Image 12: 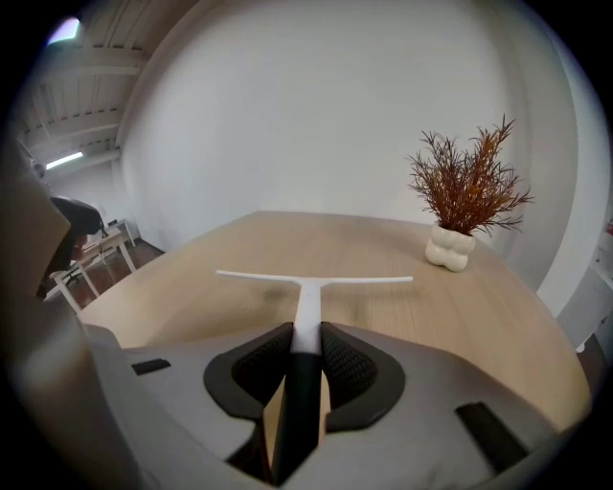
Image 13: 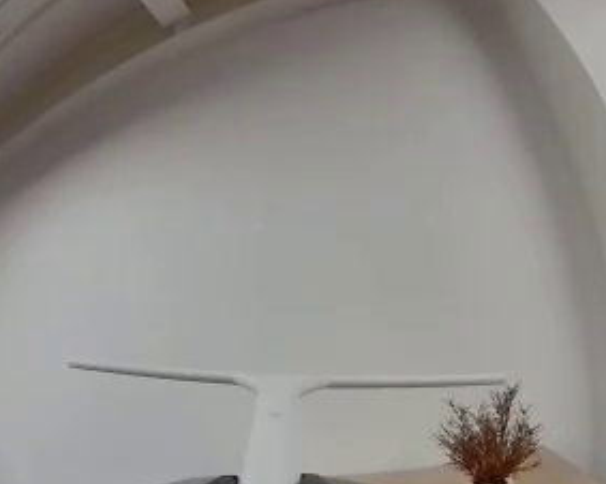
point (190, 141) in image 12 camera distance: 0.736 m
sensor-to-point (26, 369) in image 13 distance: 1.249 m
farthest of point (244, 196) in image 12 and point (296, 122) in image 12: Point (244, 196) in image 12
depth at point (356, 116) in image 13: 1.181 m
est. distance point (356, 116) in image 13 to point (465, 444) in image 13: 1.074 m
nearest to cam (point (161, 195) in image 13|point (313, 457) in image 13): Point (313, 457) in image 13
